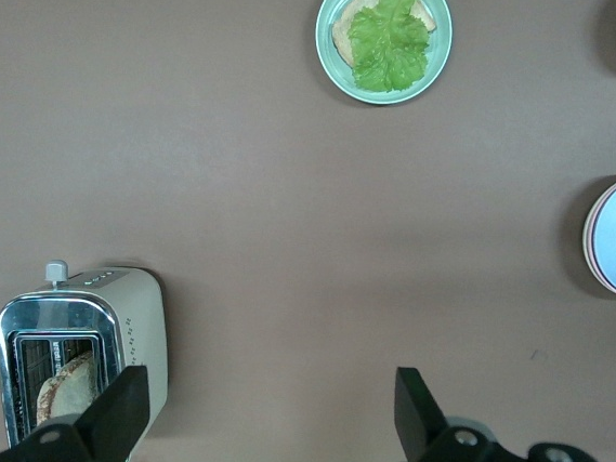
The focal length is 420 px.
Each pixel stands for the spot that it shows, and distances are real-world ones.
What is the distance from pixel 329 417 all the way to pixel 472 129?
52.3 centimetres

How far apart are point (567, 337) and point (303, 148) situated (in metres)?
0.53

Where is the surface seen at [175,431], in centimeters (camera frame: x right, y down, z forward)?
(-22.5, 34.1, 70.2)

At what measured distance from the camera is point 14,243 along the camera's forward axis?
661mm

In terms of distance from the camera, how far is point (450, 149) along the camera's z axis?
66.0 cm

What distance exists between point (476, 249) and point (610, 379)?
1.056 feet

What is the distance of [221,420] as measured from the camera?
0.70 m

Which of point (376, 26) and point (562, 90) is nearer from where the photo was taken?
point (376, 26)

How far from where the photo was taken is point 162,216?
2.172 feet

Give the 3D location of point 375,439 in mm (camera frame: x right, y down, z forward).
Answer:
(114, 355, 710)

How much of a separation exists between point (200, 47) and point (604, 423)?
0.90 metres

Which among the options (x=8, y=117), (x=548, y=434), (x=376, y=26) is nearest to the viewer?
(x=376, y=26)

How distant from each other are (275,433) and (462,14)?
735 mm

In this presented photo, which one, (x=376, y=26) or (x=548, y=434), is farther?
(x=548, y=434)

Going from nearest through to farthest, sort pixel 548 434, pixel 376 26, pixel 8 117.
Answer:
pixel 376 26 → pixel 8 117 → pixel 548 434

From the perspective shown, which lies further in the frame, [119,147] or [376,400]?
[376,400]

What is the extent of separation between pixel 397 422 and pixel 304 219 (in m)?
0.53

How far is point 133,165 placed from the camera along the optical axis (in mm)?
652

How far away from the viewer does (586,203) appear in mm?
674

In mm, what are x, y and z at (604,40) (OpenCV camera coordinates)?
(451, -290, 648)

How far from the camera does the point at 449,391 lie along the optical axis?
703 millimetres

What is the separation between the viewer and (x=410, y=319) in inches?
27.07

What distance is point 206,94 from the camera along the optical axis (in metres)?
0.64
